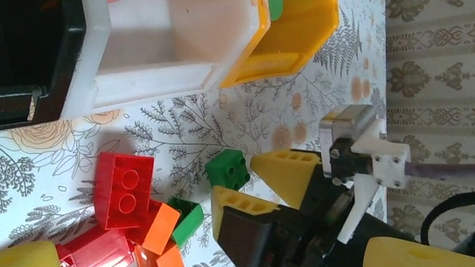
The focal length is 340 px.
1. Compared with the spot now at the image centre, does the red block @ [123, 177] slip out of the picture earlier or later when the camera turns right?
A) later B) earlier
B)
2. From the camera's view, if the gripper moved a little rightward, would the space between it and the red block @ [123, 177] get larger or smaller?
A) larger B) smaller
A)
3. If you stood in front of the camera, facing it, which way, right or left, would you turn your head to look straight at the black plastic bin @ [1, 48]?
A) left B) right
B)
